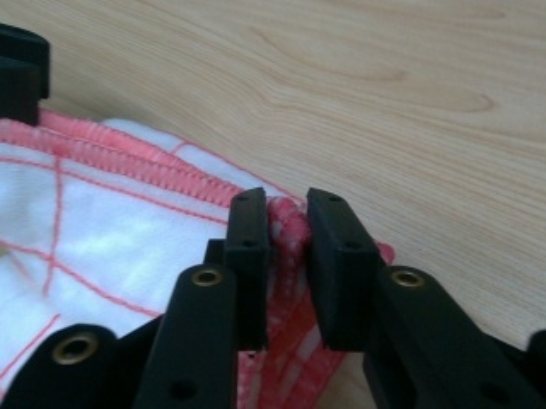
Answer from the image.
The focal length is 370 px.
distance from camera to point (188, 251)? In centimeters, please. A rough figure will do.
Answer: Its depth is about 10 centimeters.
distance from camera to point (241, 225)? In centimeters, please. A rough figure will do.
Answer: Its depth is about 8 centimeters.
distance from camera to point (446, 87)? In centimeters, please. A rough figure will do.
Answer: Its depth is about 18 centimeters.
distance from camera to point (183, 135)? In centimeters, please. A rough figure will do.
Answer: Its depth is about 19 centimeters.
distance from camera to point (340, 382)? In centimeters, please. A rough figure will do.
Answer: Its depth is about 11 centimeters.
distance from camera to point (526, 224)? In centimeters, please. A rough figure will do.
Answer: Its depth is about 14 centimeters.
